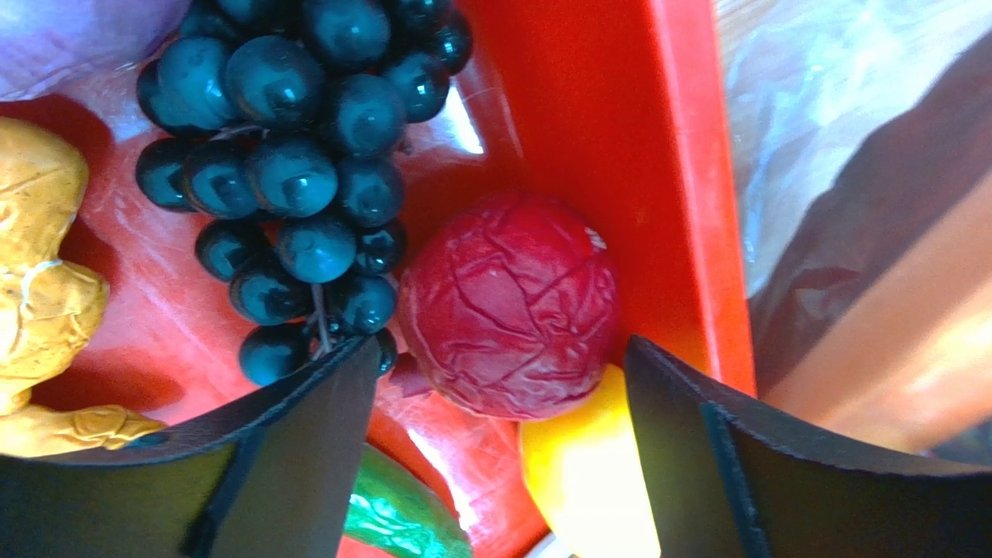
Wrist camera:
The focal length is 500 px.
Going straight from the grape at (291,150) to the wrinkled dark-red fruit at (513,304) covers 0.061 meters.
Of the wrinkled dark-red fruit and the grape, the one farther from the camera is the wrinkled dark-red fruit.
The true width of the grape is 0.017 meters.
